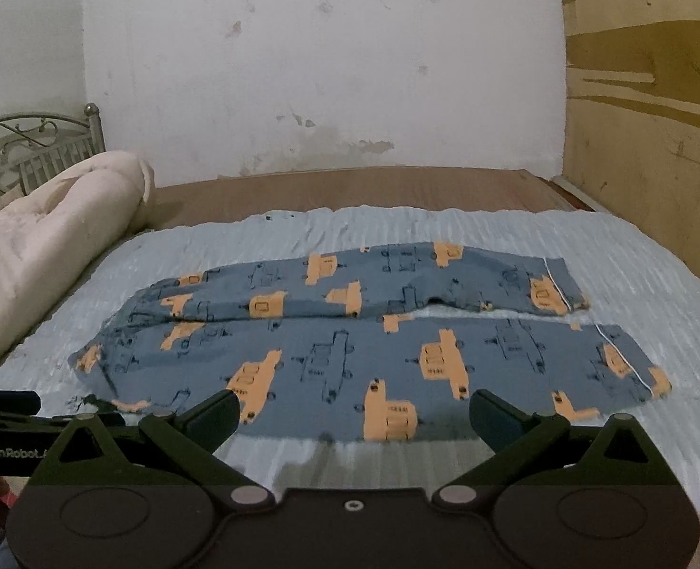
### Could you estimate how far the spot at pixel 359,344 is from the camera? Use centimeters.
36.3 cm

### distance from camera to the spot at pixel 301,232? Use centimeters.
65.7 cm

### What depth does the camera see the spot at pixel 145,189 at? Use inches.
36.5 in

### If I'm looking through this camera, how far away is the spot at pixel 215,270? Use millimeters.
546 mm

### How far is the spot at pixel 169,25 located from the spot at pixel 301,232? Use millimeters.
1484 mm

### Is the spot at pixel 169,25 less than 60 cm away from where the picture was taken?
no

